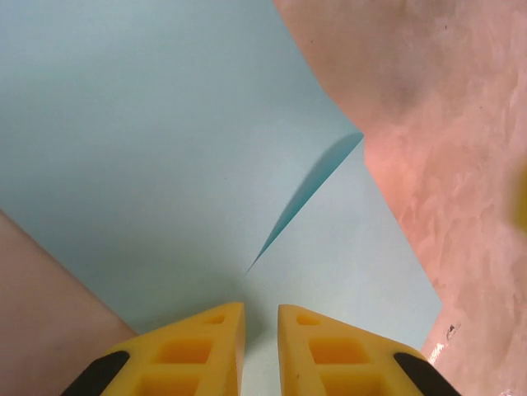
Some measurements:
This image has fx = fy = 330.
| hand lateral shift for the paper at x=342, y=263 | Right by 30 mm. |
| the paper at x=342, y=263 z-depth | 119 mm. |
